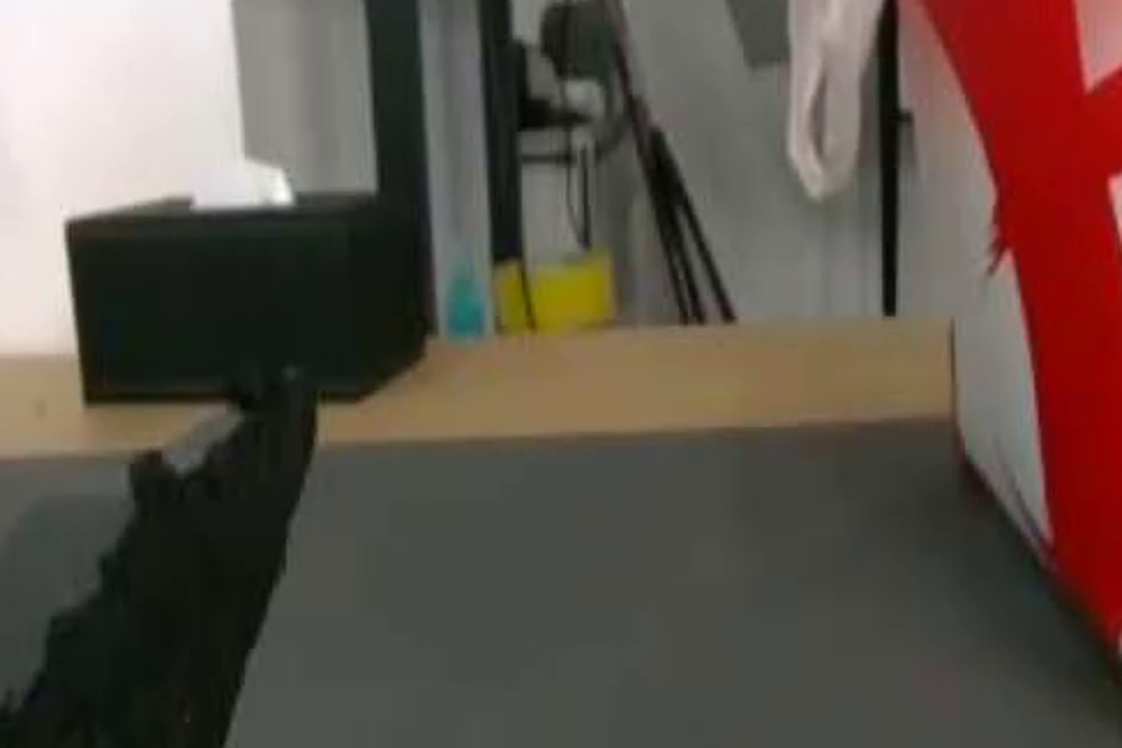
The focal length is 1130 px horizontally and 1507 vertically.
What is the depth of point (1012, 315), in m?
0.362
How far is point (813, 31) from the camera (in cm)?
43.4
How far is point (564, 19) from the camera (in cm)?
246.8
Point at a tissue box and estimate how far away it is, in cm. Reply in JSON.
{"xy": [199, 301], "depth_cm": 71.7}
